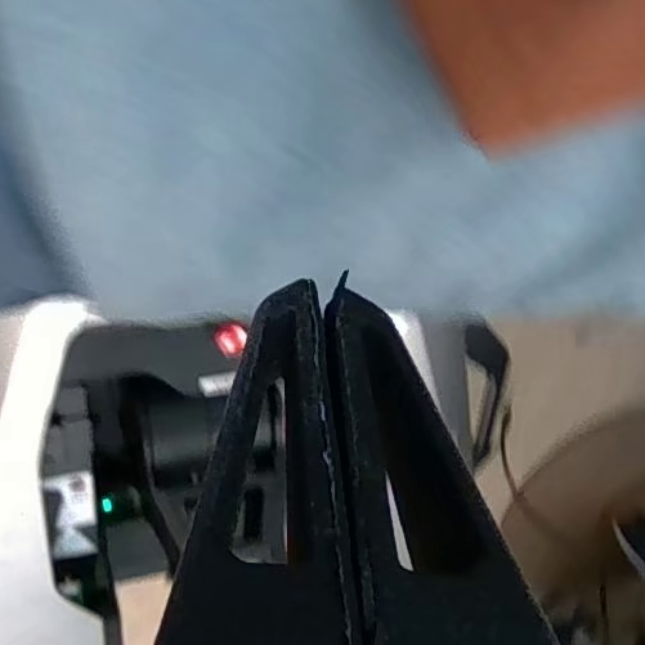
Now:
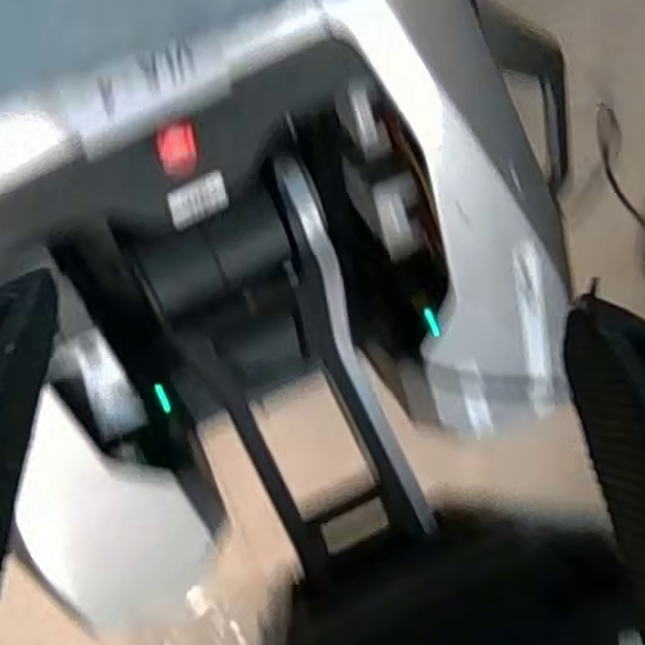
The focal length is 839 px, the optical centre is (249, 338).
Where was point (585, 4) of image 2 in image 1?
[509, 320]
